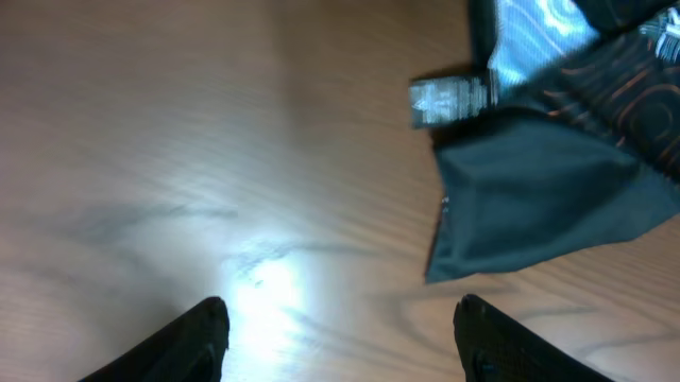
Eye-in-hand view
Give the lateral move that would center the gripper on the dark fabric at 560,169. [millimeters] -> Right: 154 mm.
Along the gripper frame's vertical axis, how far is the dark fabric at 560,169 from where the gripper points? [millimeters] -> Down: 20 mm.
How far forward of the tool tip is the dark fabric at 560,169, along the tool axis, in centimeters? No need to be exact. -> Approximately 15 cm.
